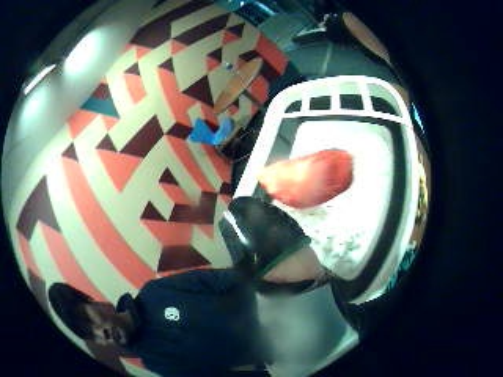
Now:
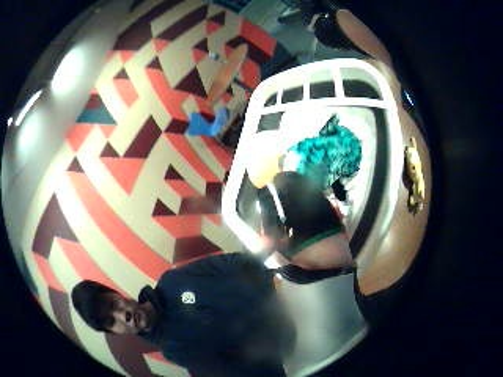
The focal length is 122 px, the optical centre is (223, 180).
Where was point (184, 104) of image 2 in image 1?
[190, 110]
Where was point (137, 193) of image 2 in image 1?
[129, 192]
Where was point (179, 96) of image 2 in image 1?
[186, 101]
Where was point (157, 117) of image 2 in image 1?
[162, 117]
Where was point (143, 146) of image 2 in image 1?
[143, 145]
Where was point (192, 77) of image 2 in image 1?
[202, 84]
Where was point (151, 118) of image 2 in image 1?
[155, 118]
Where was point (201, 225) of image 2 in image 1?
[192, 235]
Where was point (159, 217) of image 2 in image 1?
[148, 221]
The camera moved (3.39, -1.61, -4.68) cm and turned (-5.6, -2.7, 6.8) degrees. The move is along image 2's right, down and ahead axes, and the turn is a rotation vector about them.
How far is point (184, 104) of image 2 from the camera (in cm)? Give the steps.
In image 1: (190, 110)
Lens distortion: too large to triangulate
Estimated depth ≈ 183.0 cm
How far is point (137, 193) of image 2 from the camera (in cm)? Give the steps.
In image 1: (129, 192)
Lens distortion: too large to triangulate
Estimated depth ≈ 112.3 cm
